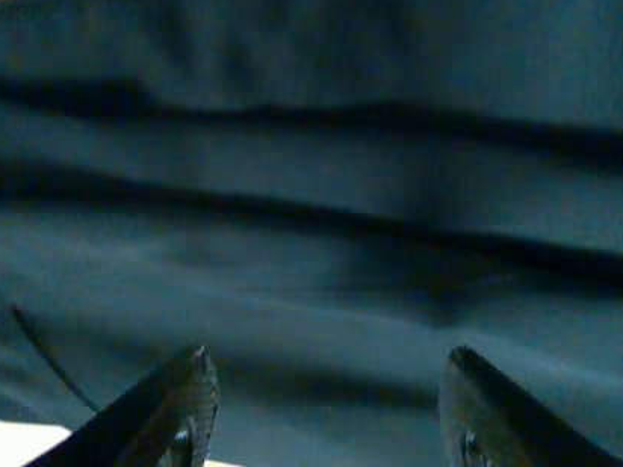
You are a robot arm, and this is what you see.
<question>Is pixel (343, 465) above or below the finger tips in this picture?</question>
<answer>below</answer>
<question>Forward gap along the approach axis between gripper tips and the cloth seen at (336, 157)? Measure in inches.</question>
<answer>roughly 1.5 in</answer>
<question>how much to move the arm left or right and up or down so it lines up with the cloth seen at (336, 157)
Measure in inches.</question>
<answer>0.1 in right, 1.2 in up</answer>
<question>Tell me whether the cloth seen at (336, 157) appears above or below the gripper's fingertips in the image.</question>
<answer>above</answer>
